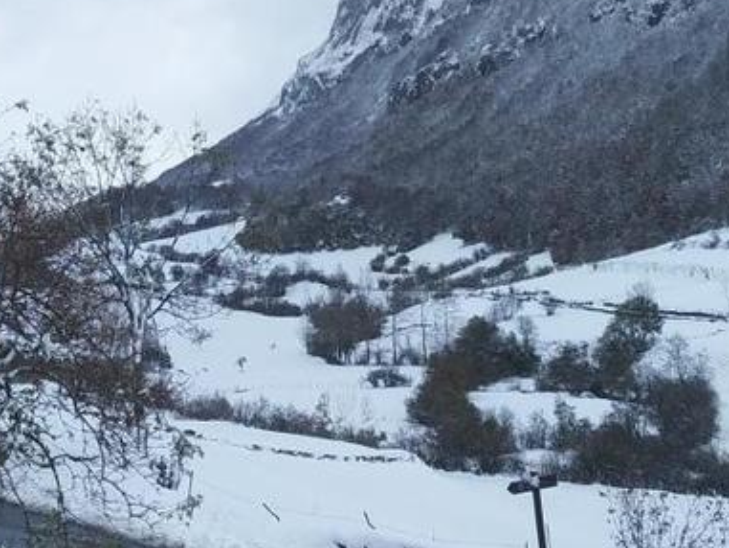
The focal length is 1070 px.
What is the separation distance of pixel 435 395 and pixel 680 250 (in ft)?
118

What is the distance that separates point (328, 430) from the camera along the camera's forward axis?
131 feet

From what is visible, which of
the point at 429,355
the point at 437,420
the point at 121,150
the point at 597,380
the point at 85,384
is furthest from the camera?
the point at 429,355

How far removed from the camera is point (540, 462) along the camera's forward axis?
120 feet

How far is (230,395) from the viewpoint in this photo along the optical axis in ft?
169

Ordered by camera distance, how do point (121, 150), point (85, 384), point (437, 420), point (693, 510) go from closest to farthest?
point (85, 384), point (693, 510), point (121, 150), point (437, 420)

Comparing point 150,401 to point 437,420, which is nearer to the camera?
point 150,401

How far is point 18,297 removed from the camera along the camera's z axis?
8.64 metres

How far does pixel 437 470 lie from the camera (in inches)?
1227

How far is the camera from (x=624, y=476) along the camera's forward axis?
1399 inches

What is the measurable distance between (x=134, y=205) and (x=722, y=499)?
16.4 metres

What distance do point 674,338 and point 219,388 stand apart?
21862 mm

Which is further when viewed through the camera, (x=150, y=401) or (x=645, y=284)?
(x=645, y=284)

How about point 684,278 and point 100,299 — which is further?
point 684,278

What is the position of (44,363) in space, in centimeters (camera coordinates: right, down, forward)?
(-259, 72, 855)

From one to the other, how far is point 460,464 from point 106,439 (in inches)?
1053

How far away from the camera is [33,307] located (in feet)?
28.6

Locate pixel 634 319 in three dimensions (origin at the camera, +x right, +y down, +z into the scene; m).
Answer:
(12.88, 2.10, 53.31)

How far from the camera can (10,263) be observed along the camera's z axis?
8626 mm

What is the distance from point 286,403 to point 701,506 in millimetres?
27170

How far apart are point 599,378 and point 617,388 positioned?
1373 mm

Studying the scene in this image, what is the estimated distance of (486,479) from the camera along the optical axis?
30.9 metres

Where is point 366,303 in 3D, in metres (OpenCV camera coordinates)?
(0.05, 2.05, 76.21)
